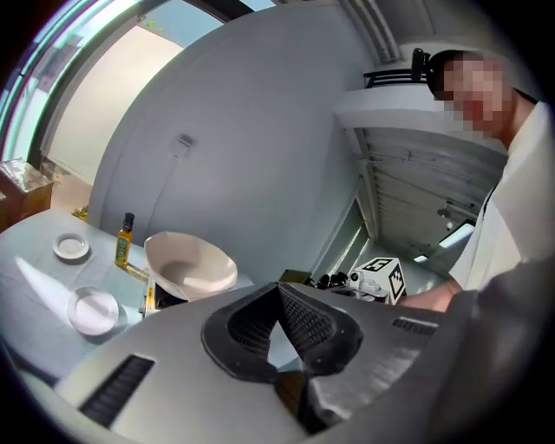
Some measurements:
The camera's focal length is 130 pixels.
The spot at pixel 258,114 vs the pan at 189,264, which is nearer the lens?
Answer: pan at 189,264
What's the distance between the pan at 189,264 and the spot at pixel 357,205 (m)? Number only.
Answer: 3.22
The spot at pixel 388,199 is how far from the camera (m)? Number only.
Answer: 2.32
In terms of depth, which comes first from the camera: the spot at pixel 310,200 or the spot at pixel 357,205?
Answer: spot at pixel 310,200
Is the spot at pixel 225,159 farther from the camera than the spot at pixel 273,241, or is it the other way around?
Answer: spot at pixel 273,241
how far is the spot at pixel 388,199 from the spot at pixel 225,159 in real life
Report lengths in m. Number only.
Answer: 3.15
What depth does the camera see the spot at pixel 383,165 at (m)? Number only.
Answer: 1.63
